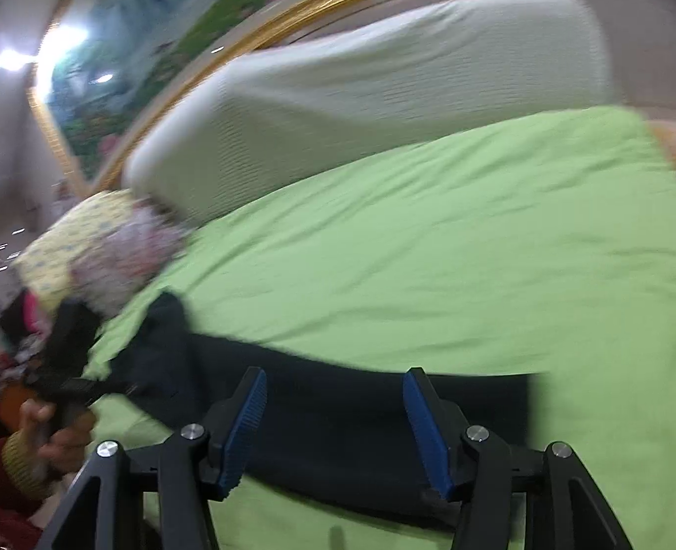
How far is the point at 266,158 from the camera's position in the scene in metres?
0.659

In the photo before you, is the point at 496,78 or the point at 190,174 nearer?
the point at 496,78

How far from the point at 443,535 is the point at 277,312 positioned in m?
0.321

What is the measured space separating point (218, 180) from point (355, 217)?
0.446m

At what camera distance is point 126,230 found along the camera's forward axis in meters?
0.747

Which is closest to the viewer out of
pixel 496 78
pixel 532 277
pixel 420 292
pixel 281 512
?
pixel 281 512

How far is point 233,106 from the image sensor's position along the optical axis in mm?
586

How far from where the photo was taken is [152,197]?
0.810 meters

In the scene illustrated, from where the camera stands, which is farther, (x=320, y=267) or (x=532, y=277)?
(x=320, y=267)

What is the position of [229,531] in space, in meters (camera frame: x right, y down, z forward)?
(-0.091, 0.210, 0.172)

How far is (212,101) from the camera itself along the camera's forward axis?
58.9 cm

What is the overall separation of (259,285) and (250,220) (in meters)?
0.254

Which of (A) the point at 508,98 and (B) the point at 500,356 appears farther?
(A) the point at 508,98

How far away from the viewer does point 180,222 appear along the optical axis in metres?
0.834

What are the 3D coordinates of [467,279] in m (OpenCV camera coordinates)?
(0.122, 0.003, 0.269)

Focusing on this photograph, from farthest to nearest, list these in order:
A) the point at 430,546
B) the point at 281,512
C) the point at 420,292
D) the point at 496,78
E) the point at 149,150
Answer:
1. the point at 149,150
2. the point at 496,78
3. the point at 420,292
4. the point at 281,512
5. the point at 430,546

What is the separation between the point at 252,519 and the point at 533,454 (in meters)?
0.221

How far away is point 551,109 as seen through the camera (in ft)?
1.331

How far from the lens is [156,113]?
764 mm

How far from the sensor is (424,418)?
87 mm

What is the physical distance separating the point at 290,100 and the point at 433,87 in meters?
0.290

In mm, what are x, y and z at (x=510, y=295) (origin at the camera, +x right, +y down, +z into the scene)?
(147, 15, 229)

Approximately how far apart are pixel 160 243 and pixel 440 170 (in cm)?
75.4
